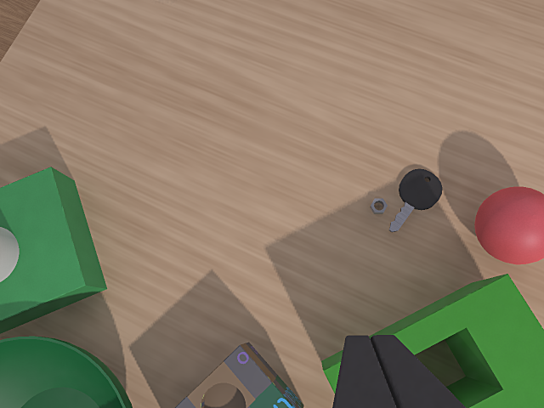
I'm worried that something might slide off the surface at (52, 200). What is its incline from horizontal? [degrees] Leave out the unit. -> 0
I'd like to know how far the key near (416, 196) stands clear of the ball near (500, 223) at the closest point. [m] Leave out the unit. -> 0.025
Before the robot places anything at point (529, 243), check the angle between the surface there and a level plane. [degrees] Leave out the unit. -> 38
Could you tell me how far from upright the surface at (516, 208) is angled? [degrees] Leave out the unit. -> 66
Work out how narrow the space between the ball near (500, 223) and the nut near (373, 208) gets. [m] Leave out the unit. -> 0.054
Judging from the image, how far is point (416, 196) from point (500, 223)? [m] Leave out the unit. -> 0.059
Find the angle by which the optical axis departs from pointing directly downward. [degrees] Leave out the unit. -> 15
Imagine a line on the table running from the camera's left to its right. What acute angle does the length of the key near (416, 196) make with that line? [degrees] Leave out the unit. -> 74
